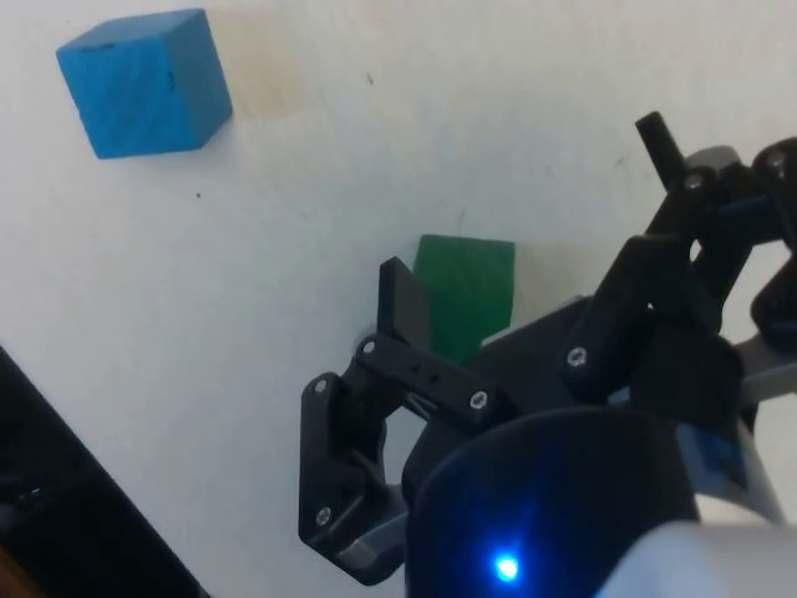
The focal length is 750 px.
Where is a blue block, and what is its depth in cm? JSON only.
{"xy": [145, 77], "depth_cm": 31.3}
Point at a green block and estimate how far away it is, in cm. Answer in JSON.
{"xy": [466, 274], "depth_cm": 36.1}
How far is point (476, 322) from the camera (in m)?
0.359
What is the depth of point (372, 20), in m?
0.338
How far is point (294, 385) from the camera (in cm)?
46.2
